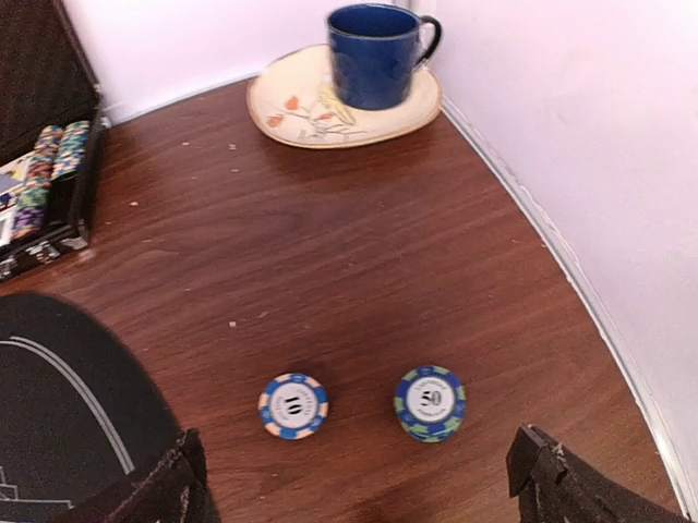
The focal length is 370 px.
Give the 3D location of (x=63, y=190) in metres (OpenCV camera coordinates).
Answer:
(-0.302, -0.072, 0.297)

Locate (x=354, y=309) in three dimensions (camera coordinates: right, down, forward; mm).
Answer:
(0, 35, 251)

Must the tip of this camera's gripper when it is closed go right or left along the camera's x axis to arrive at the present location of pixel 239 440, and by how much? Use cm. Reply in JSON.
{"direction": "left", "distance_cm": 7.4}

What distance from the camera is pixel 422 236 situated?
0.923ft

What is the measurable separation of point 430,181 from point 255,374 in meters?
0.210

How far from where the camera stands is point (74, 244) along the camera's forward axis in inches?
10.86

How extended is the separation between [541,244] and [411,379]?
16.1 cm

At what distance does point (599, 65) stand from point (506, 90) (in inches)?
5.10

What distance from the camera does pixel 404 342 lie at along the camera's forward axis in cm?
23.8

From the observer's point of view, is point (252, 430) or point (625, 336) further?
point (625, 336)

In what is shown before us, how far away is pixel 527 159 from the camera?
0.348m

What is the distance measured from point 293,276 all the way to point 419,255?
9.4cm

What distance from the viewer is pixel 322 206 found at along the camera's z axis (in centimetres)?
29.9

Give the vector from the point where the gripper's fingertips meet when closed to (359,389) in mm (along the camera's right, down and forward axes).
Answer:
(1, 27, 131)

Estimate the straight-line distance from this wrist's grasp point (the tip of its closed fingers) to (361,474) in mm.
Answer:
126

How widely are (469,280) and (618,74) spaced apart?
19.4 cm

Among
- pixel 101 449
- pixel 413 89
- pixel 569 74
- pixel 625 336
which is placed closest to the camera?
pixel 101 449

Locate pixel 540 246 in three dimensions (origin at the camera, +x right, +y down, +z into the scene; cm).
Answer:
(15.0, -1.0, 27.3)

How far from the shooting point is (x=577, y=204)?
0.298 metres

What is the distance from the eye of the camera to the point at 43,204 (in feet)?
0.926

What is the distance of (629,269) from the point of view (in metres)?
0.253

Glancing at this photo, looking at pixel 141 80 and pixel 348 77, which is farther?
pixel 141 80

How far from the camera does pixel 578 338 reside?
0.232 metres

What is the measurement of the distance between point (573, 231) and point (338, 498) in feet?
1.000

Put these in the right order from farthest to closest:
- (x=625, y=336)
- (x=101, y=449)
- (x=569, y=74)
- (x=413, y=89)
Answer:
(x=413, y=89) → (x=625, y=336) → (x=569, y=74) → (x=101, y=449)

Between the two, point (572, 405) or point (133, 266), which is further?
point (133, 266)

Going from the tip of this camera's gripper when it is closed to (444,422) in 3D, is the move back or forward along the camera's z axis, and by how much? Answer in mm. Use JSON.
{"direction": "forward", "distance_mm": 96}
